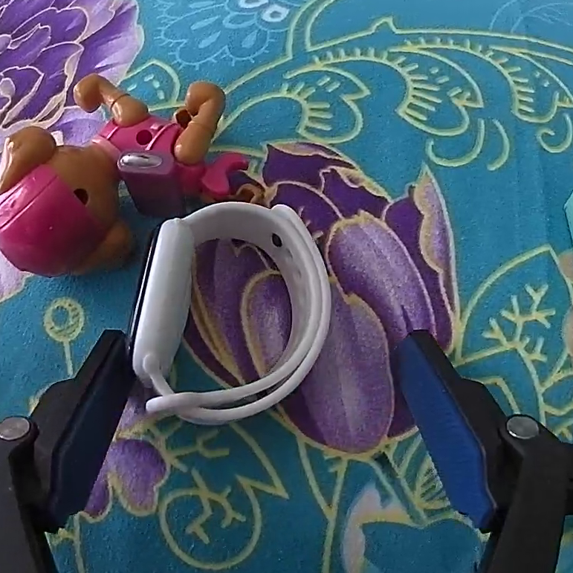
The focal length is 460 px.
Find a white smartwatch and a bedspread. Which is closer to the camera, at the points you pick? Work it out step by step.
White smartwatch: at (274, 229), depth ≈ 12.4 cm
Bedspread: at (423, 71), depth ≈ 15.9 cm
Depths: 12.4 < 15.9
Closer to the camera: white smartwatch
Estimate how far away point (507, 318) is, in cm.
11.6
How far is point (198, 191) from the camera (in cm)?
13.2
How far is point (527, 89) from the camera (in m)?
0.151
